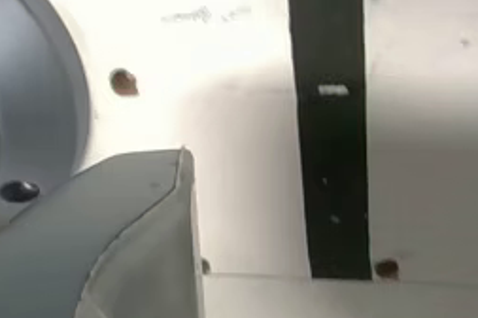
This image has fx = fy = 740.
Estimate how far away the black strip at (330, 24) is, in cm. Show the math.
True span ≈ 2.0 cm
Edge pixels: (289, 28), (362, 22)
Span in the image = √((362 − 289)² + (28 − 22)²) = 73 px
Depth = focal length × true span ÷ span in the image = 740 × 2.0 ÷ 73 = 20.3 cm
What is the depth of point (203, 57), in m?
0.215
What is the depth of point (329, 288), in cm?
25.1
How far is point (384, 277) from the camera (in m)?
0.243
